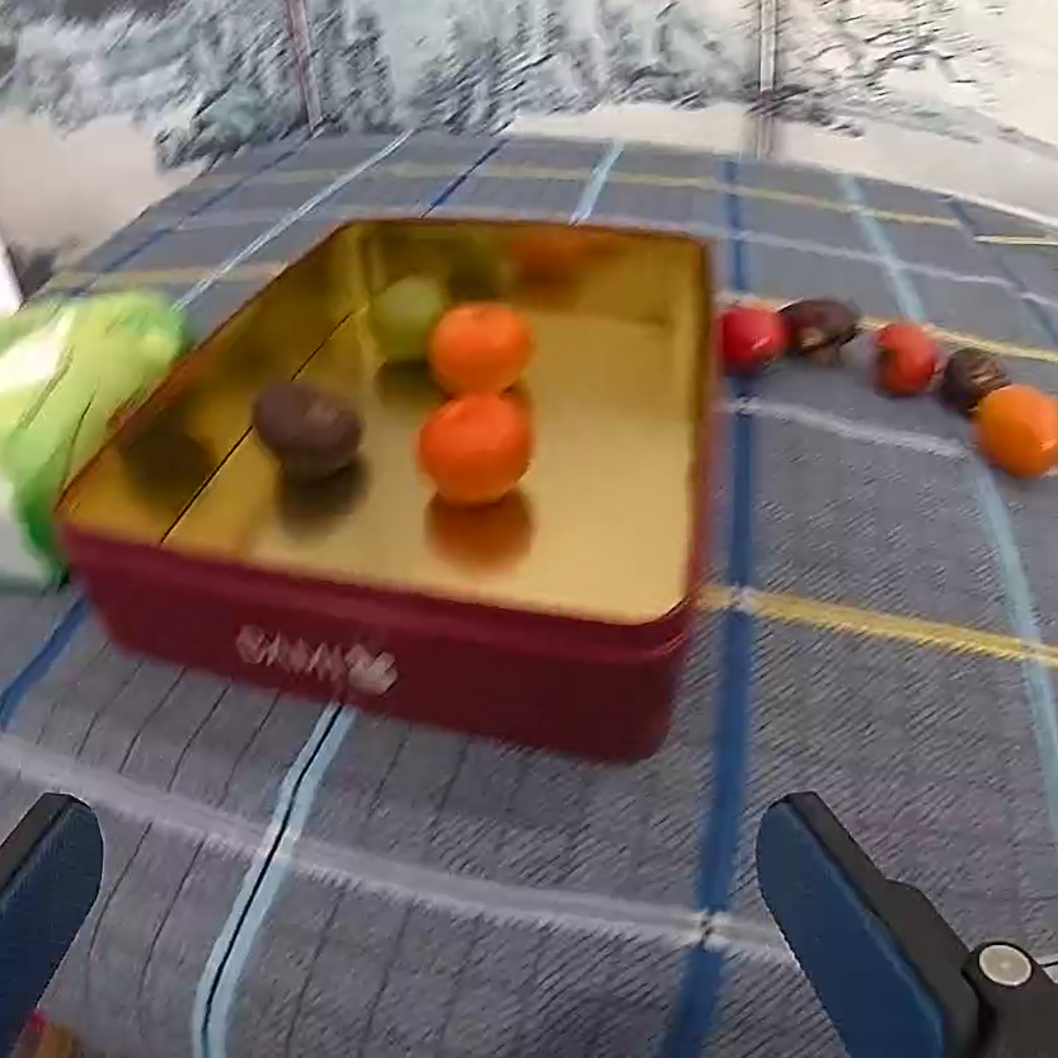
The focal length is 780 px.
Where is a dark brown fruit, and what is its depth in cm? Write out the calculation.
Position in the image: (305, 423)
Opposite edges: (277, 383), (341, 470)
Size in pixels = sqrt((341 - 277)**2 + (470 - 383)**2) = 108 px
Physical size ~ 3.9 cm
Distance = focal length * physical size / size in pixels = 780 * 3.9 / 108 = 28.2 cm
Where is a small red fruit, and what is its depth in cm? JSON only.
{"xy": [749, 332], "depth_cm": 29.8}
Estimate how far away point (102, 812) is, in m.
0.189
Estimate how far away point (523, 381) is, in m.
0.319
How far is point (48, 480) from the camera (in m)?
0.234
